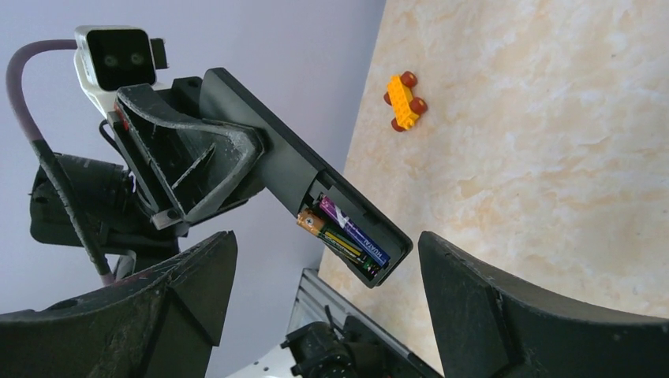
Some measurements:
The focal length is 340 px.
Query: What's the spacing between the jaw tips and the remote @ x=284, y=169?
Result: 47mm.
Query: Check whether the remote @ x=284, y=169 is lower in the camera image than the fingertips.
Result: No.
